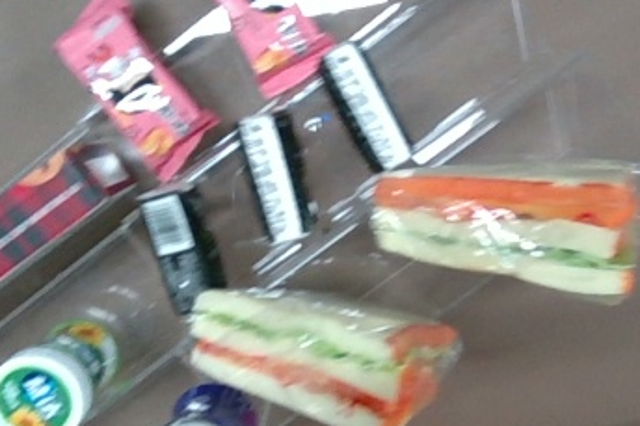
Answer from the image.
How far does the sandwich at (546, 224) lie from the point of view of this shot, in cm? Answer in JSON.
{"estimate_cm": 32.8}
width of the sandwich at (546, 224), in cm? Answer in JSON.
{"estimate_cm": 5.4}
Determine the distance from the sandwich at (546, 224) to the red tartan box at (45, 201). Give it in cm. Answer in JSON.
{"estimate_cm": 30.2}
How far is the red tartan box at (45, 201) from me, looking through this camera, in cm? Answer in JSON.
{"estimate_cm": 44.0}
